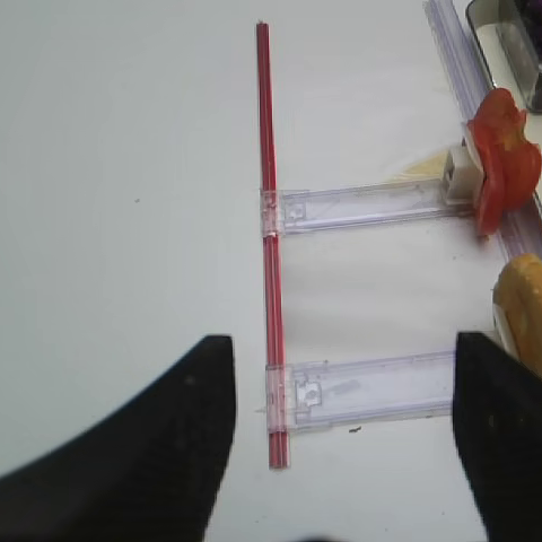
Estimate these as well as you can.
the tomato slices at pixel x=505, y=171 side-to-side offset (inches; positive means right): 4
